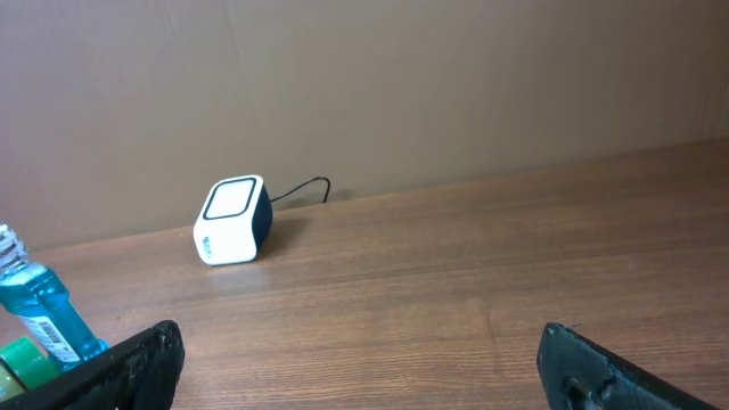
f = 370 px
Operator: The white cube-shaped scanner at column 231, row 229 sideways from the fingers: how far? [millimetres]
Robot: 178 millimetres left, approximately.
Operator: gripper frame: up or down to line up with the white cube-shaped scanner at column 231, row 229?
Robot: You'd move down.
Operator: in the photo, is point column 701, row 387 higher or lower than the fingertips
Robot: In the photo, point column 701, row 387 appears lower than the fingertips.
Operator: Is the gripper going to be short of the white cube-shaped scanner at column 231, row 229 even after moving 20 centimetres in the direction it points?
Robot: yes
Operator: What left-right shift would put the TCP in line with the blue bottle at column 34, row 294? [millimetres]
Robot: 274 millimetres left, more or less.
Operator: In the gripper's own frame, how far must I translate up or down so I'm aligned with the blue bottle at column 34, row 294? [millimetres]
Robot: It's 125 millimetres down in the gripper's frame.
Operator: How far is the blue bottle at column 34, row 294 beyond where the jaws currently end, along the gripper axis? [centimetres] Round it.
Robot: Looks like 17 centimetres.
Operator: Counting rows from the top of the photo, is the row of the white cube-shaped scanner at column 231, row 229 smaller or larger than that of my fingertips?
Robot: The row number is smaller for the white cube-shaped scanner at column 231, row 229.
